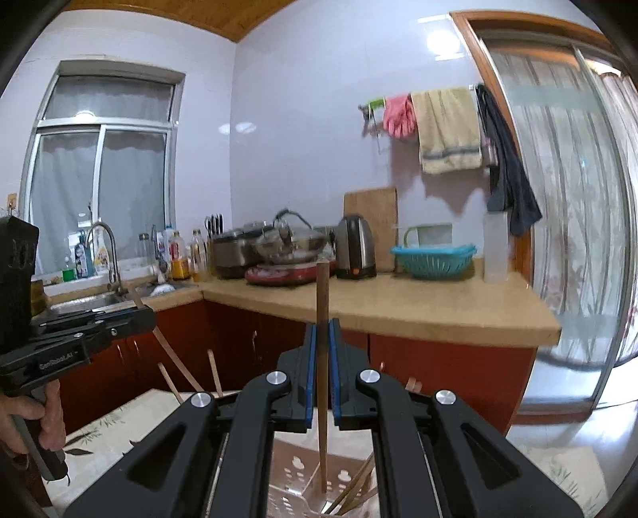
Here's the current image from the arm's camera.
The depth of the surface at [210, 84] is 136.7 centimeters.
The 3D distance between the surface at [393, 290] and the surface at [382, 246] comes to 34.9 centimeters.
distance from the surface at [463, 363] to the surface at [328, 227] is roughly 89.9 centimeters
The Euclidean distance from the surface at [394, 97] to the surface at [210, 84] measures 150.5 centimeters.
Of the two, the surface at [382, 246] and the surface at [258, 206], the farther is the surface at [258, 206].
Of the surface at [328, 227] and the surface at [393, 290], nearest the camera position is the surface at [393, 290].
The depth of the surface at [394, 97] is 80.2 centimeters.
The depth of the surface at [463, 363] is 39.9 centimeters.
